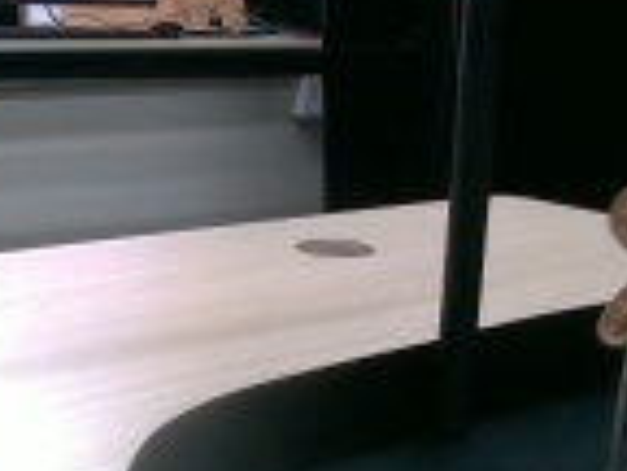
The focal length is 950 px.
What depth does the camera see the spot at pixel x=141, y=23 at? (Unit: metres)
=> 1.777 m.
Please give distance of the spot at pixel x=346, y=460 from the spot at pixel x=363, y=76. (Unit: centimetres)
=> That's roughly 128.6 cm.
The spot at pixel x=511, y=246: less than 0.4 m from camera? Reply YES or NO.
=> NO
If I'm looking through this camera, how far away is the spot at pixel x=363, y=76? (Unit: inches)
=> It's roughly 60.5 in from the lens.
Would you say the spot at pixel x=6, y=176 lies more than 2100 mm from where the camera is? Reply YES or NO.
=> NO
